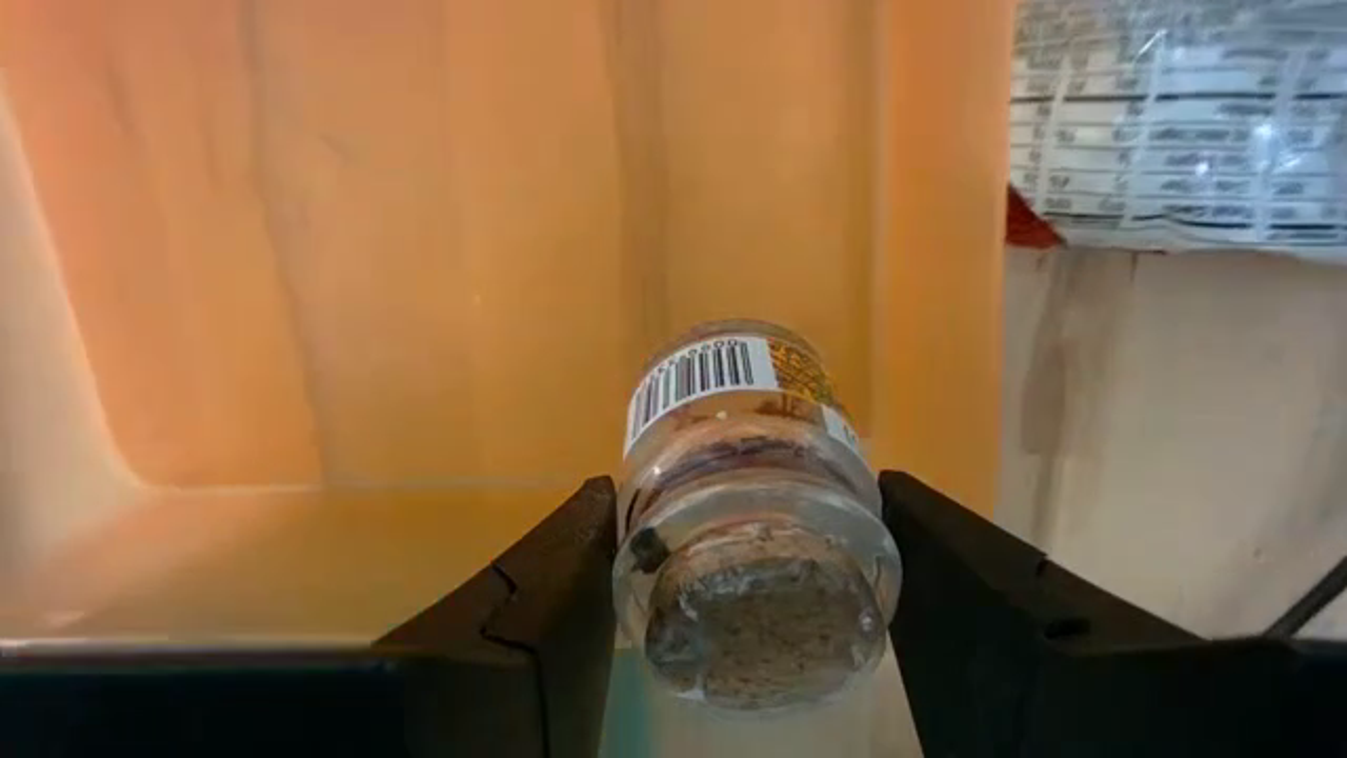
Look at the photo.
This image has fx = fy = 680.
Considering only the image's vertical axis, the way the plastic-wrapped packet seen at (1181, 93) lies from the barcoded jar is up.
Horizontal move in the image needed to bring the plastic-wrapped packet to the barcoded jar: left.
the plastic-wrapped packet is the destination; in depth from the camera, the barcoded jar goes farther
